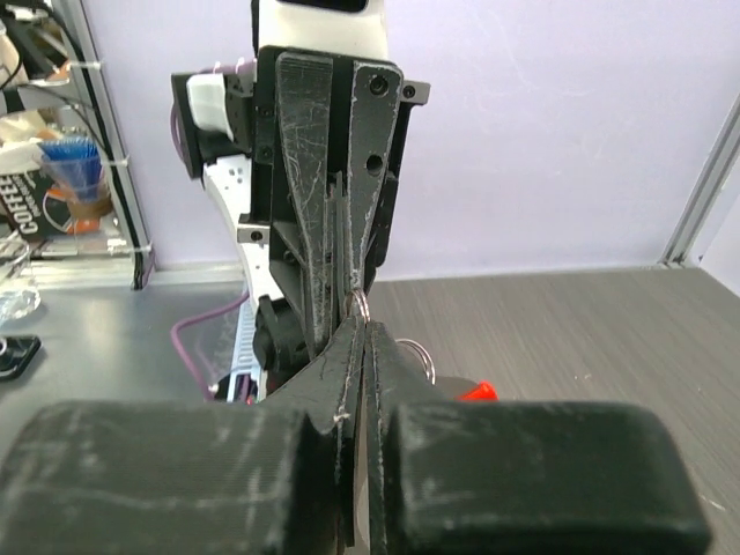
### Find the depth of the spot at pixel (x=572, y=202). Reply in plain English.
The camera is 0.819 m from the spot at pixel (x=572, y=202).

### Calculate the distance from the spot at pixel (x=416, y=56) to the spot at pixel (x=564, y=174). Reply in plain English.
~0.333 m

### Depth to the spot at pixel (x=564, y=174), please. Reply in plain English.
It's about 0.783 m away.

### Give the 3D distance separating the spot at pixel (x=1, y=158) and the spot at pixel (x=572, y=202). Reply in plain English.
I get 0.989 m.

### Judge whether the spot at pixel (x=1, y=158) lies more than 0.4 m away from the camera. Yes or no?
yes

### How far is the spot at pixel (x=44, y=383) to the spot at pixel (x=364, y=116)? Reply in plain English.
About 0.587 m.

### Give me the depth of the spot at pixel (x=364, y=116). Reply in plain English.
Its depth is about 0.184 m.

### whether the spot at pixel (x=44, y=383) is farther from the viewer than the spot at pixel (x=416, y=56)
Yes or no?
no

